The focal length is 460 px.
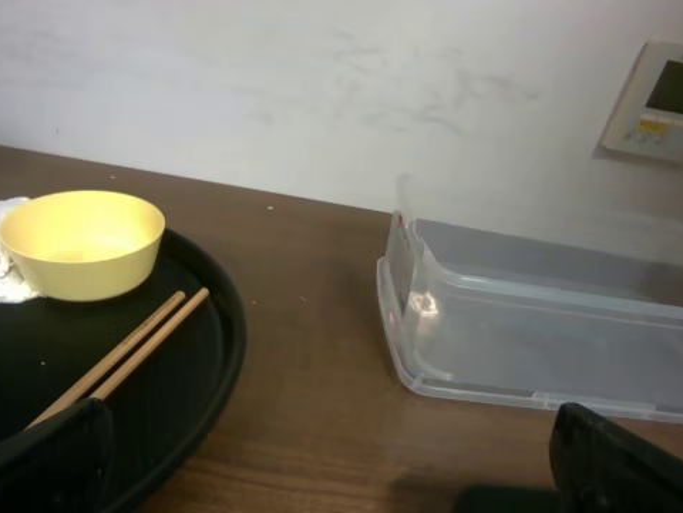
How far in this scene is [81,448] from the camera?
0.273ft

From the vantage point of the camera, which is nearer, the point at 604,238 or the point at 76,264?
the point at 76,264

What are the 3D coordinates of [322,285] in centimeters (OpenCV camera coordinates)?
(-1.9, 2.8, 44.8)

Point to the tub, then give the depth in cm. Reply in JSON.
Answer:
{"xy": [576, 314], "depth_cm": 30.4}

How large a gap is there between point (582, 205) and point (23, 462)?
682mm

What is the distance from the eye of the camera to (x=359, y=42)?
529mm

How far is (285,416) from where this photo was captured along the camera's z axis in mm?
302

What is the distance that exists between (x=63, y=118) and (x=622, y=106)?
69.3 cm

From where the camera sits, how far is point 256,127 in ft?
1.897

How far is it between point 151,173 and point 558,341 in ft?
1.688

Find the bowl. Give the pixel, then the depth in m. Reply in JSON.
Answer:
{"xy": [81, 238], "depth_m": 0.404}

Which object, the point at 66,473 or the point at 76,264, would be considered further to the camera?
the point at 76,264

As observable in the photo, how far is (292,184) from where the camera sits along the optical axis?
2.017 ft

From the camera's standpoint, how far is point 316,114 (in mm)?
570

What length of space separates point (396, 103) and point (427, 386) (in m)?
0.359

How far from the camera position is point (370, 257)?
516mm

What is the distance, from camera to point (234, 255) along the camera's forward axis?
0.464 metres

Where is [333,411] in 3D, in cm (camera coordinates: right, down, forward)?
(-0.5, 10.5, 31.5)

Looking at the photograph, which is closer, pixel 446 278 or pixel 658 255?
pixel 446 278
